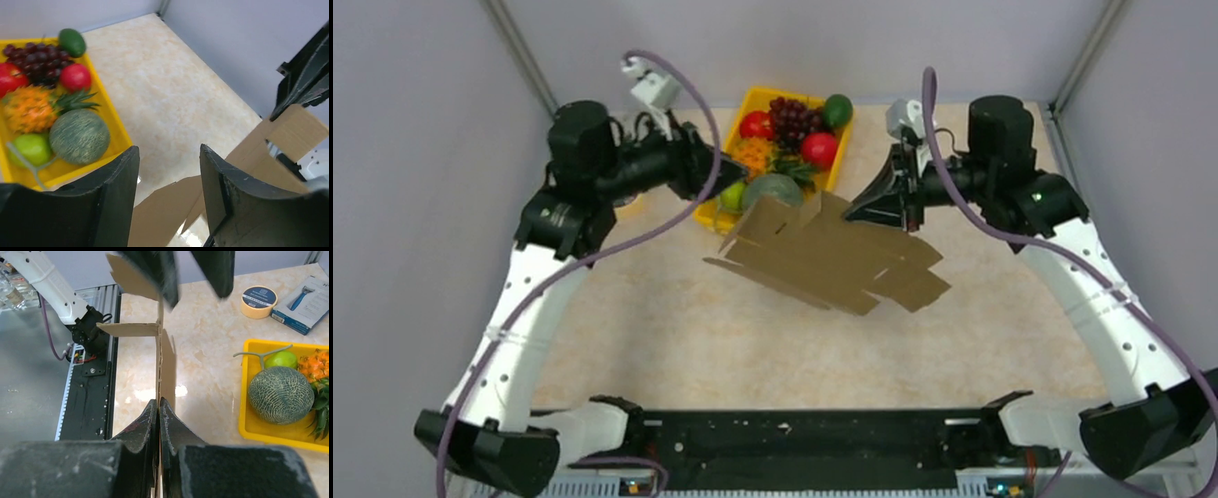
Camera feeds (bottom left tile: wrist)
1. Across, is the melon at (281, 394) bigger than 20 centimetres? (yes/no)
No.
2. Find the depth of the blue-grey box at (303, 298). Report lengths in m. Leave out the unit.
0.580
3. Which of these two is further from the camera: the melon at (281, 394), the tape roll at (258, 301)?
tape roll
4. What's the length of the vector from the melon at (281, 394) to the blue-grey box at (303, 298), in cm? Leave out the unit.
38.8
